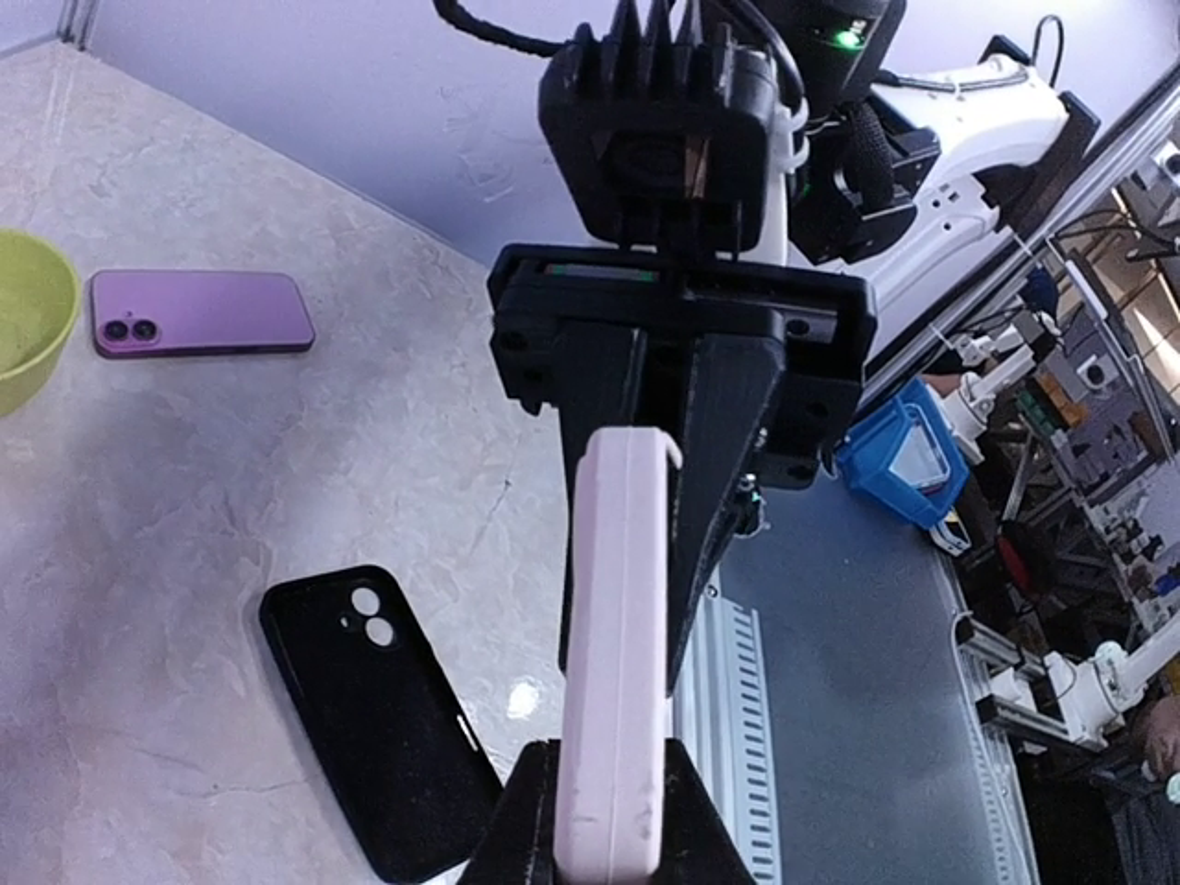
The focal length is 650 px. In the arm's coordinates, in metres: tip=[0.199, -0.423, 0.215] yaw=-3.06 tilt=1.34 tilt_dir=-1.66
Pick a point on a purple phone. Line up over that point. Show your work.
Purple phone: pixel (150, 312)
Going straight down, the gripper lands at: (319, 879)
Gap right in the image ≈ -0.187 m
Gap up in the image ≈ 0.259 m
Image right, in the arm's axes = (cos(yaw), sin(yaw)) = (cos(-3.06), sin(-3.06)) = (-0.997, -0.082)
Image up, in the arm's axes = (-sin(yaw), cos(yaw)) = (0.082, -0.997)
Move = gap right × image right + gap up × image up = -0.187 × (-0.997, -0.082) + 0.259 × (0.082, -0.997) = (0.208, -0.243) m
Target = tip + move = (0.199, -0.423) + (0.208, -0.243) = (0.407, -0.666) m
Length of the move = √(0.208² + (-0.243)²) = 0.320 m
Lined up before moving (within 0.02 m)? 0.320 ≥ 0.02, so no
